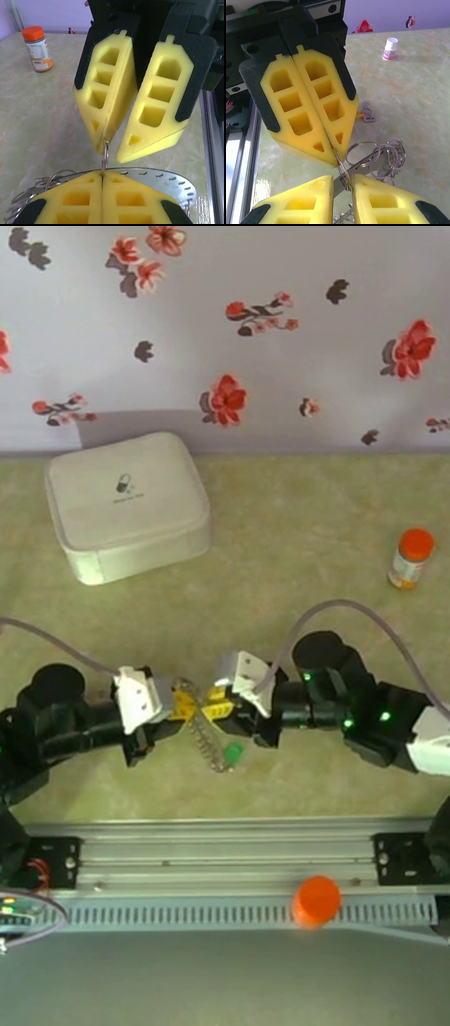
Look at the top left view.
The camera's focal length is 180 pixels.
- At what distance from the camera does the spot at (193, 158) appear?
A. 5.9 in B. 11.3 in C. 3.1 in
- B
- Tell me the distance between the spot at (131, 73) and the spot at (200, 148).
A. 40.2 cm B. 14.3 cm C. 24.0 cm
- C
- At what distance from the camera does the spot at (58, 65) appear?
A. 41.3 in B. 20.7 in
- B
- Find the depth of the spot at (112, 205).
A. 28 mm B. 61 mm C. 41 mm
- B
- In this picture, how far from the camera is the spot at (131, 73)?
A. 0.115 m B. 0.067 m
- A
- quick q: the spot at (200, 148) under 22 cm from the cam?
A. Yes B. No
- B
